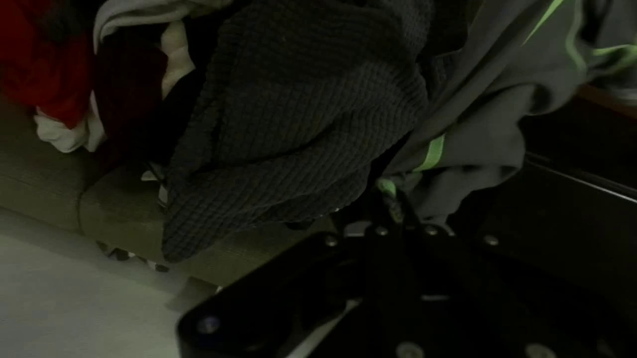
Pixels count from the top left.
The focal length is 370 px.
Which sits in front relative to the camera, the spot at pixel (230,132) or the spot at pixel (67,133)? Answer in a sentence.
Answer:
The spot at pixel (230,132) sits closer.
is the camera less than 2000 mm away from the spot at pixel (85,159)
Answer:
Yes.
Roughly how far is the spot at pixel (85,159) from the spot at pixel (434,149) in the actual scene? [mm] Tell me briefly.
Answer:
About 836 mm.
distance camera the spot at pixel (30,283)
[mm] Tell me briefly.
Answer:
Around 794 mm.
